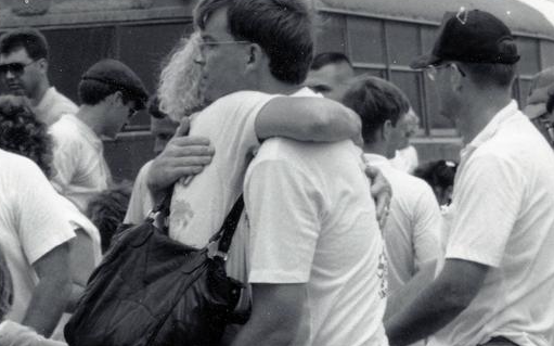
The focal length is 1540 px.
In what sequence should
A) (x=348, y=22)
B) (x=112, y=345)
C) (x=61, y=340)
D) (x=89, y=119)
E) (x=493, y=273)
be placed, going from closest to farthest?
1. (x=112, y=345)
2. (x=493, y=273)
3. (x=61, y=340)
4. (x=89, y=119)
5. (x=348, y=22)

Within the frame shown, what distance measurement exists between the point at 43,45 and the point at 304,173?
5.23 m

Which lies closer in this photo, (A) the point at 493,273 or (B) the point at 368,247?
(B) the point at 368,247

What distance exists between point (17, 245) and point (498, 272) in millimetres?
1529

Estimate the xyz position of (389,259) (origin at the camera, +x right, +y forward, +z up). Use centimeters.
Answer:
(42, 581, -33)

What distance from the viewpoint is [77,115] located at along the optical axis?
7.61m

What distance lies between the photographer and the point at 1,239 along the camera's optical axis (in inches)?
189

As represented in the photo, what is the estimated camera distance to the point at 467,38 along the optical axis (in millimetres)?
4549

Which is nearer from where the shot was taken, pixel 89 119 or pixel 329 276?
pixel 329 276

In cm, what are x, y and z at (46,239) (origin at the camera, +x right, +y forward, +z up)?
(-73, 483, -21)

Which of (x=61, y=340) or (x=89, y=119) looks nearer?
(x=61, y=340)

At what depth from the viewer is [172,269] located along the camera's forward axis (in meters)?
3.16

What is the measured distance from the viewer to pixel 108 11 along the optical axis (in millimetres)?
11428

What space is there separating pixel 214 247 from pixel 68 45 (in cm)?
846

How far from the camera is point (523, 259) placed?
4.37 m

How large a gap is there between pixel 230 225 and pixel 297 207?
166 mm

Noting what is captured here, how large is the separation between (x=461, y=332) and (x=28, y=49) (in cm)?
441

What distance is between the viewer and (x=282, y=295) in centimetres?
319

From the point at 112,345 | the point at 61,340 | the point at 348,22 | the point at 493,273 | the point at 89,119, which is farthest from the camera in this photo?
the point at 348,22

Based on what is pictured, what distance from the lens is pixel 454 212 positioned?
14.3 feet

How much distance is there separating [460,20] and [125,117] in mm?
3398

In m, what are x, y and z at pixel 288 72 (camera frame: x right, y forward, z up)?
(0.03, 3.43, 0.22)

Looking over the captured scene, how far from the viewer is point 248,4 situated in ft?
11.0
